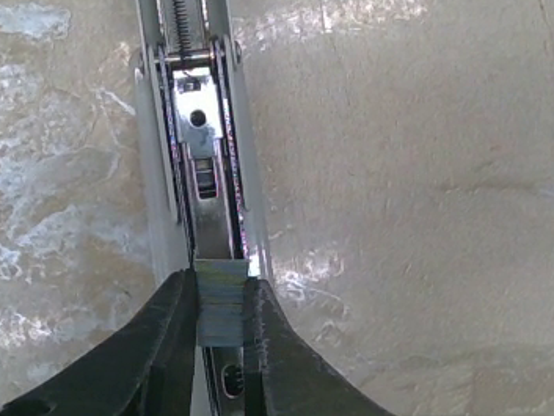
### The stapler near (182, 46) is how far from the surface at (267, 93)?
Going straight from the surface at (267, 93) to the stapler near (182, 46) covers 3.8 cm.

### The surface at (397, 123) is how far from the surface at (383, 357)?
Going straight from the surface at (383, 357) to the surface at (397, 123) covers 7.6 cm.

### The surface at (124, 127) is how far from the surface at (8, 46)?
Going straight from the surface at (8, 46) to the surface at (124, 127) covers 3.9 cm.

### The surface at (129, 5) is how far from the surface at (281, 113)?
Going straight from the surface at (281, 113) to the surface at (129, 5) covers 5.4 cm.

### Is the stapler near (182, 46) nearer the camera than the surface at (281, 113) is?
yes

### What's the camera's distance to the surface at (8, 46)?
The surface at (8, 46) sits 16.9 cm from the camera.

